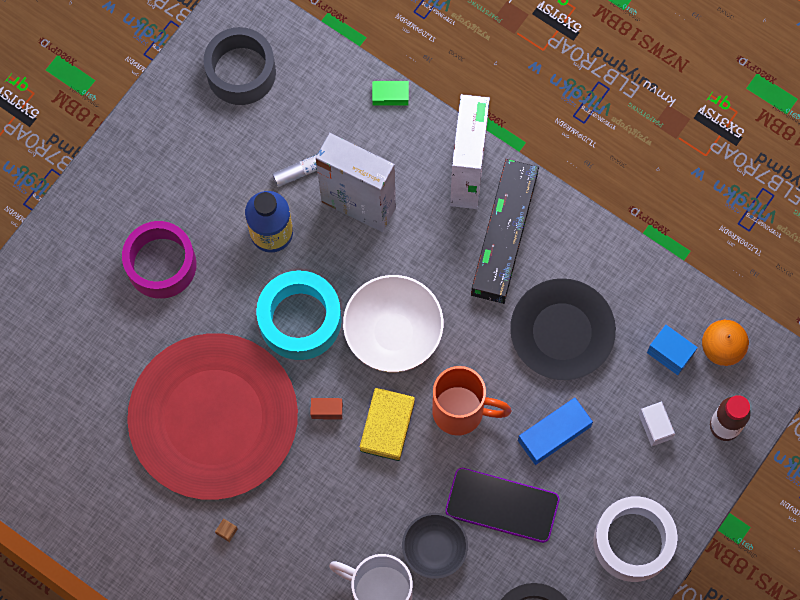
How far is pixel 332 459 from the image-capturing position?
8.939 feet

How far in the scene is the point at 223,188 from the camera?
283.2 centimetres

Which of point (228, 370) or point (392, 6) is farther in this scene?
point (392, 6)

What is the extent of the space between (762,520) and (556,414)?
74.1 centimetres

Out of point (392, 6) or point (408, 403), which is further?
point (392, 6)

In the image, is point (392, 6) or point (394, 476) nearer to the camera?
point (394, 476)

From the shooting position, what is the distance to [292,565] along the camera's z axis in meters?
2.69

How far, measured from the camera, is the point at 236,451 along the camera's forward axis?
2.73 metres

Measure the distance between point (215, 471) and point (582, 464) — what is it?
1.614 feet

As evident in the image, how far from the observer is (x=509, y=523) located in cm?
269.1

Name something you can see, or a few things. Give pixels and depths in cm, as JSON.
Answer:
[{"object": "block", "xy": [671, 349], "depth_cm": 272.0}]

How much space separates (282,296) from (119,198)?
0.900 ft

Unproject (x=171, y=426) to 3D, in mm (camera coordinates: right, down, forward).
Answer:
(-308, 171, 2735)

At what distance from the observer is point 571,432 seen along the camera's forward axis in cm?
269.8

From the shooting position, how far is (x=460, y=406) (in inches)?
107.85

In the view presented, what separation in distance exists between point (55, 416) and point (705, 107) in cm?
134.5

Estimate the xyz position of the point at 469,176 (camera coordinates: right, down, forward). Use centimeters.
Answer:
(9.2, -16.4, 269.5)

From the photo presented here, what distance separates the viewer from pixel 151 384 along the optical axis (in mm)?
2743
